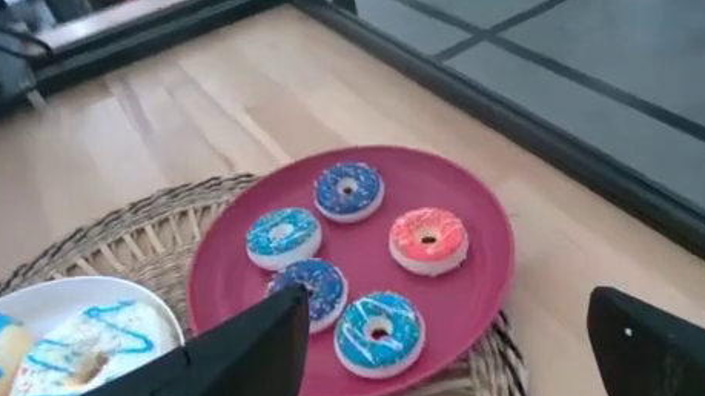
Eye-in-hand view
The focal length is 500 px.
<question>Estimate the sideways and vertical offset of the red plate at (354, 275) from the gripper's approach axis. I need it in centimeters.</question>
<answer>left 4.6 cm and down 8.0 cm</answer>
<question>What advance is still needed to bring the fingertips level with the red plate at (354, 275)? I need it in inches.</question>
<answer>~7.7 in</answer>
